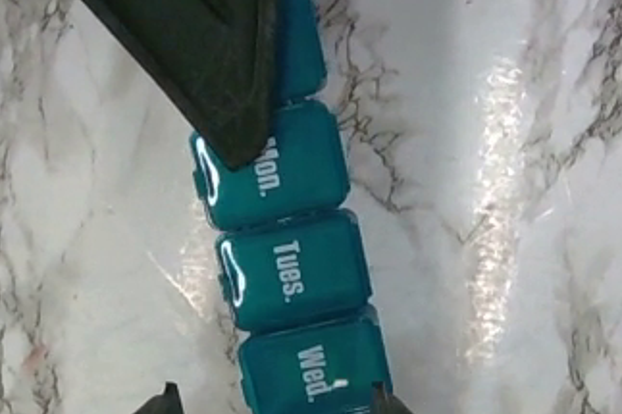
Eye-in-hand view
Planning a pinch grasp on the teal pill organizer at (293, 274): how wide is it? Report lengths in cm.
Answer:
About 2.6 centimetres
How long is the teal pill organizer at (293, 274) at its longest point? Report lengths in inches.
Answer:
About 1.5 inches
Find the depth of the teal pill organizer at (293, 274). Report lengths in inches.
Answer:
About 7.8 inches
